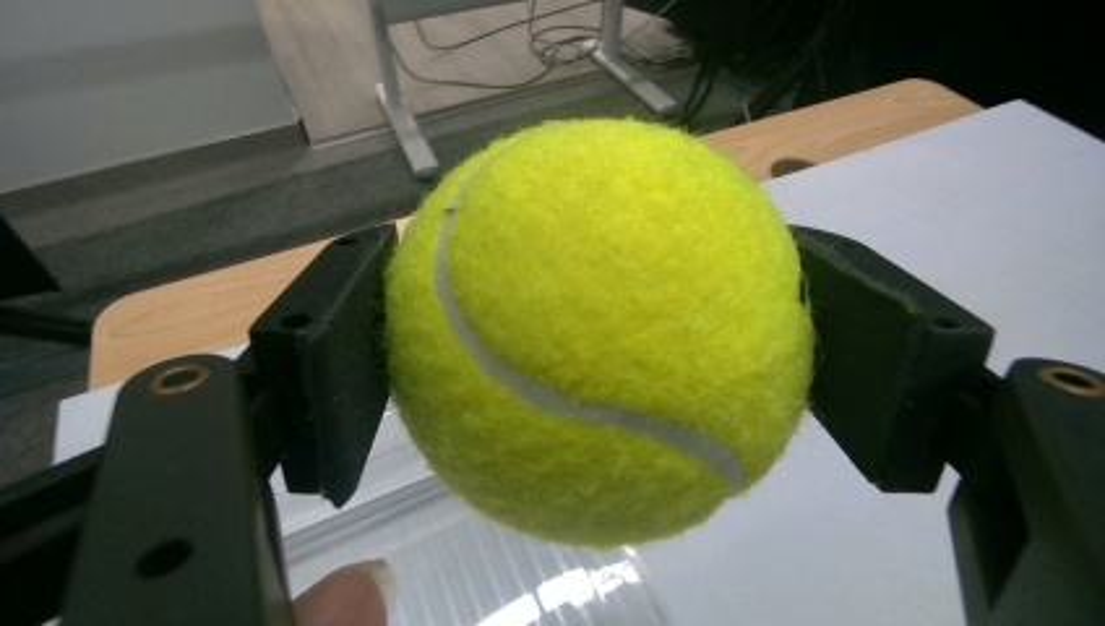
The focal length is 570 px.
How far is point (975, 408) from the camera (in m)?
0.07
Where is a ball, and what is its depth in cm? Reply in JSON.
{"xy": [592, 324], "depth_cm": 7.7}
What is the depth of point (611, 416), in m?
0.08
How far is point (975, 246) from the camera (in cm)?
40.7
